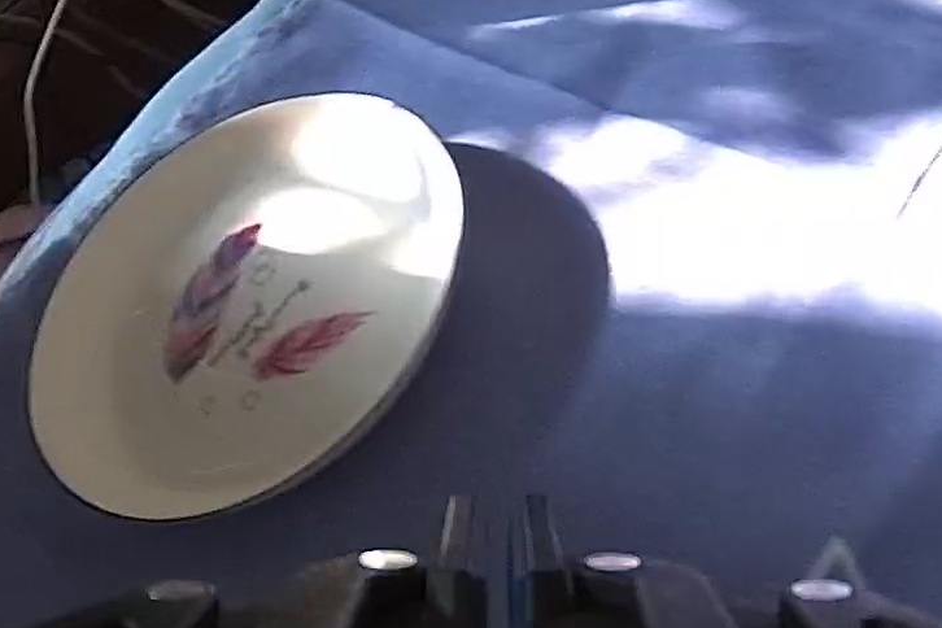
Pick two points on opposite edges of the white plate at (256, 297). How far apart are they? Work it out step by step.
Physical span ≈ 18.5 cm
Edge pixels: (68, 487), (428, 127)
Span in the image = √((428 − 68)² + (487 − 127)²) = 509 px
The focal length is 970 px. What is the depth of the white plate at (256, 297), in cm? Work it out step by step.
Depth = focal length × physical span ÷ span in the image = 970 × 18.5 ÷ 509 = 35.3 cm
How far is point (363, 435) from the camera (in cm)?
31.2
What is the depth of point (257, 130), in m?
0.397
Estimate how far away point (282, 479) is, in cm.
27.9
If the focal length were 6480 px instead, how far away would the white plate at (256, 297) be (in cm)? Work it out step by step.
Depth = focal length × physical span ÷ span in the image = 6480 × 18.5 ÷ 509 = 235.5 cm
